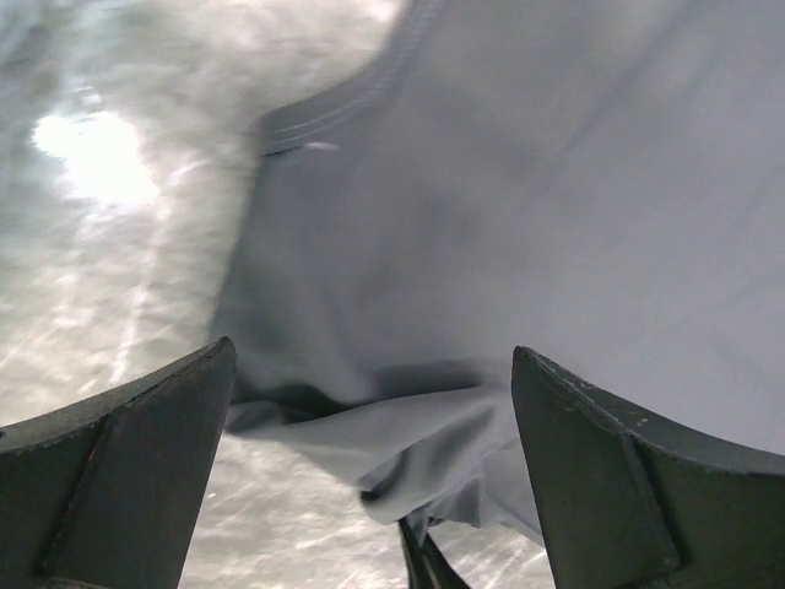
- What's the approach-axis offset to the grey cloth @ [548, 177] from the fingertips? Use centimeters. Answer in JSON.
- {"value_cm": 8.9}
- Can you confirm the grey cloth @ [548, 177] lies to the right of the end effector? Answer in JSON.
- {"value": true}
